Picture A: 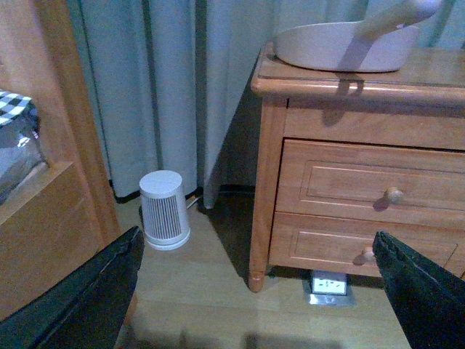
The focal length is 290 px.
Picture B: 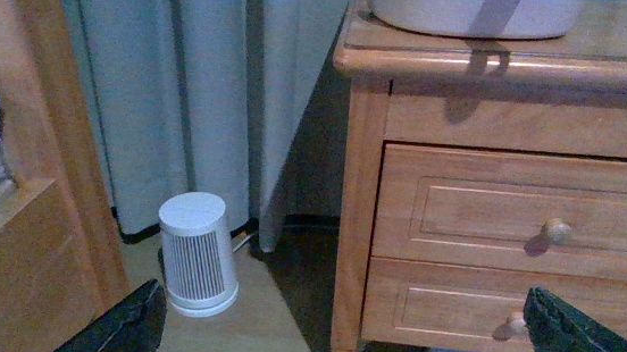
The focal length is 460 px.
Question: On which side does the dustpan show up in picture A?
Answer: right

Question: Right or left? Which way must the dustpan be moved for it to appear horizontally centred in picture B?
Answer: left

